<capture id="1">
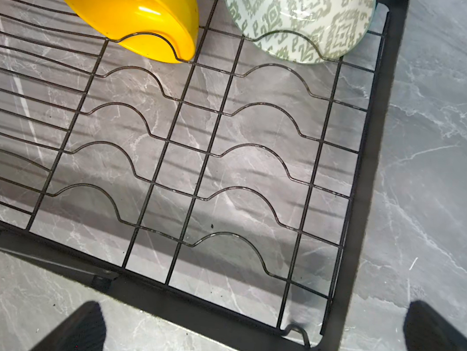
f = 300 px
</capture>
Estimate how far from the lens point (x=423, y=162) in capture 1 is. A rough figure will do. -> 0.25 meters
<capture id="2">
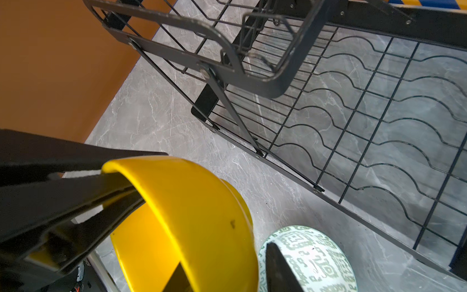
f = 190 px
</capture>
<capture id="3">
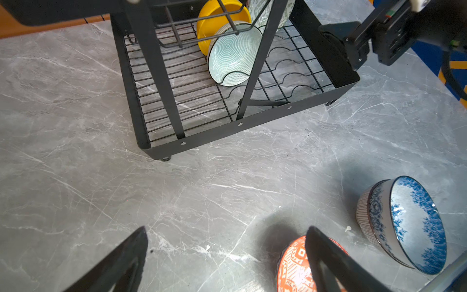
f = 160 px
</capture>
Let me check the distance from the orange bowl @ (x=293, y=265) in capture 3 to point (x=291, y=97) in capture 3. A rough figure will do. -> 0.30 meters
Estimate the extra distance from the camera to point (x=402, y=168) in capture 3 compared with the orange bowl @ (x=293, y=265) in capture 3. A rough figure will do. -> 0.08 meters
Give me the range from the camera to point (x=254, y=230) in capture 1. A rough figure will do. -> 0.26 meters
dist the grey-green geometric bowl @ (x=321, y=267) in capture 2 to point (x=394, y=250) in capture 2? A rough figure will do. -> 0.10 meters
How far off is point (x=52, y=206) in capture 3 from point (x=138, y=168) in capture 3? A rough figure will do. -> 0.13 meters
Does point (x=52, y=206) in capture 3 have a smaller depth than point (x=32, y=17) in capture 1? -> Yep
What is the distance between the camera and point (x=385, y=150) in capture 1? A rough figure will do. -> 0.26 meters
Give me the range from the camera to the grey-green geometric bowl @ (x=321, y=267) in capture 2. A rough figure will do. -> 0.27 meters
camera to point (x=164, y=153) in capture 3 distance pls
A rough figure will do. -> 0.26 meters
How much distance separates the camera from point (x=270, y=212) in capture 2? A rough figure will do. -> 0.32 meters
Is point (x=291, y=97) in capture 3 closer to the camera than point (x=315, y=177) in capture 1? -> Nope
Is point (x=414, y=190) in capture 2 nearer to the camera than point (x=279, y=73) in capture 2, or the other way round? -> Point (x=279, y=73) in capture 2
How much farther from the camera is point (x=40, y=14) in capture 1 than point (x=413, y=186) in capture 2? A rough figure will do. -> 0.07 meters
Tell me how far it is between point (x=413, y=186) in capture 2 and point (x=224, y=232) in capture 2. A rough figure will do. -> 0.31 meters
